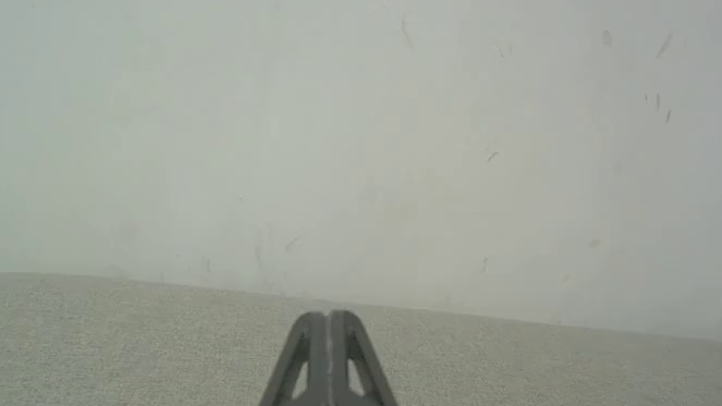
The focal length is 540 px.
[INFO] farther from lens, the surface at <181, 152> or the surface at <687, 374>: The surface at <181, 152>
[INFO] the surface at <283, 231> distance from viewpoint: 0.588 m
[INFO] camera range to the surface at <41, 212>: 0.559 m
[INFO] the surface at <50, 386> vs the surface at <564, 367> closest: The surface at <50, 386>
